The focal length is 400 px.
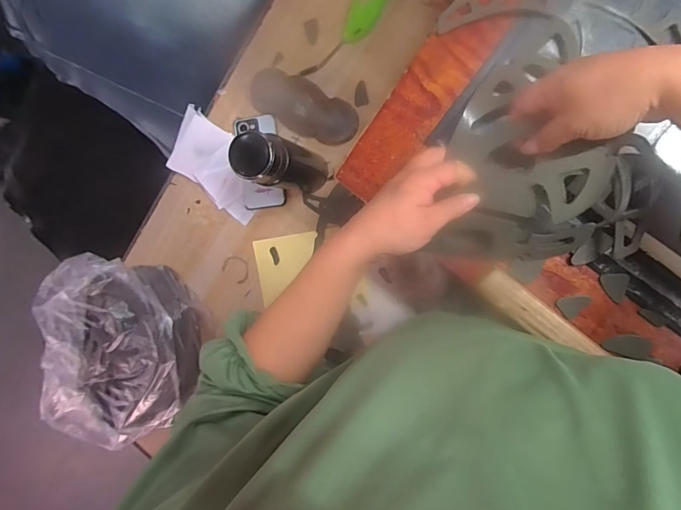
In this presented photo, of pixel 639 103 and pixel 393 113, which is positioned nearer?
pixel 639 103

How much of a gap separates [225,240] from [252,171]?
1.014 ft

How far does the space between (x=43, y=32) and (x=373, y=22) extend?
3.247 feet

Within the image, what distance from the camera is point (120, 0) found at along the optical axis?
3.292 feet

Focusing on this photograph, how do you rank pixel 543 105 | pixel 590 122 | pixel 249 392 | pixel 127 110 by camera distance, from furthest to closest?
1. pixel 127 110
2. pixel 249 392
3. pixel 543 105
4. pixel 590 122

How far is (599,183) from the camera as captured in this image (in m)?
0.312

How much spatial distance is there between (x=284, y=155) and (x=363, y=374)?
1.115 ft

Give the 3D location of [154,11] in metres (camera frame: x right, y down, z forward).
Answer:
(-0.444, -0.587, 0.976)

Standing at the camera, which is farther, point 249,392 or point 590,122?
point 249,392

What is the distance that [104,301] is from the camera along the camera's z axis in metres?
0.724

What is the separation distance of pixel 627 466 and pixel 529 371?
8.2cm

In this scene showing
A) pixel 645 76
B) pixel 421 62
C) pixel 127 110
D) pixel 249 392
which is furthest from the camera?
pixel 127 110

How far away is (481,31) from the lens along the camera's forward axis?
15.33 inches

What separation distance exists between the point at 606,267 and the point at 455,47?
268 mm

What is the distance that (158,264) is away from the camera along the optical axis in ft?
2.703

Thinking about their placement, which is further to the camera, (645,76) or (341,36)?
(341,36)

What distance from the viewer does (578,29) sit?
0.355 meters

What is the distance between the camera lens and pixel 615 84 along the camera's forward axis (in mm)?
254

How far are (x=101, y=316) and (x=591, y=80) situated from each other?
2.591ft

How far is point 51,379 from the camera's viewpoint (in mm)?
734

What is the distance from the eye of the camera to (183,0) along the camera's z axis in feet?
3.133

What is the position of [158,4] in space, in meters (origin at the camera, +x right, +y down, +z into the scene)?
(-0.433, -0.600, 0.973)

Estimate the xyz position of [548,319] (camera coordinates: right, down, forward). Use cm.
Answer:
(20.7, 6.4, 38.3)
